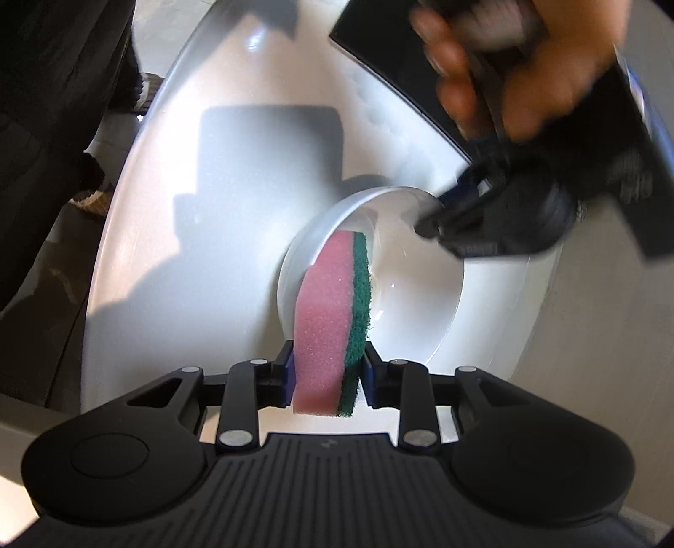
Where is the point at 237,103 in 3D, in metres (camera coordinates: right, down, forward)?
(-0.067, -0.125, 0.204)

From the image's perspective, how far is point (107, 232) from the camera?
0.177m

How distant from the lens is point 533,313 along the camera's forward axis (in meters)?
0.492

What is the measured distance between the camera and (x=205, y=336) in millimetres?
239

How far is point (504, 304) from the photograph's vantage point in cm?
53.8

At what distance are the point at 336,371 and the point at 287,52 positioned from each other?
0.784 feet

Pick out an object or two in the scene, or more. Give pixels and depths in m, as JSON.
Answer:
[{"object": "bowl", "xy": [420, 302], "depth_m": 0.254}]

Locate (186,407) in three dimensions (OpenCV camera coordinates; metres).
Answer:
(-0.035, 0.034, 0.067)

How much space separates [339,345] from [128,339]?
18.0 cm

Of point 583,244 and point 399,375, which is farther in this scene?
point 583,244

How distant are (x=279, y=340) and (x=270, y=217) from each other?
112 millimetres

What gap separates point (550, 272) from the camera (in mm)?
483

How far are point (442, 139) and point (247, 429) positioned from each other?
367 millimetres

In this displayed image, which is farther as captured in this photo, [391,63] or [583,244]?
[583,244]

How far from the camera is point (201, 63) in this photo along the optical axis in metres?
0.179

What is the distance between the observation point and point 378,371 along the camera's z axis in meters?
0.102

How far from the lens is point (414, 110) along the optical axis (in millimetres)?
297

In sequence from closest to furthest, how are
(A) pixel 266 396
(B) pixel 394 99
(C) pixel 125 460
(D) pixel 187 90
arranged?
(C) pixel 125 460 → (A) pixel 266 396 → (D) pixel 187 90 → (B) pixel 394 99
